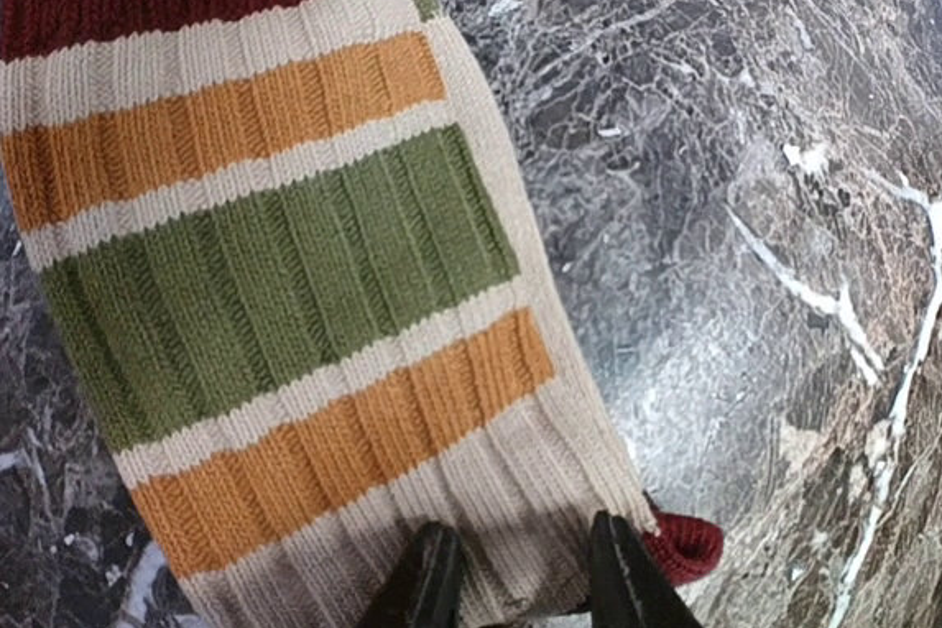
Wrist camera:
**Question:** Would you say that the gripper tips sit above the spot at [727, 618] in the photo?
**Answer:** Yes.

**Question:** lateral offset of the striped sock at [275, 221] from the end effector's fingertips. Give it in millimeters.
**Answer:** 42 millimeters left.

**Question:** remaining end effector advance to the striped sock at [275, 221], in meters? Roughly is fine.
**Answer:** Around 0.02 meters.

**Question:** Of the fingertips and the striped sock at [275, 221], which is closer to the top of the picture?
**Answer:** The striped sock at [275, 221].

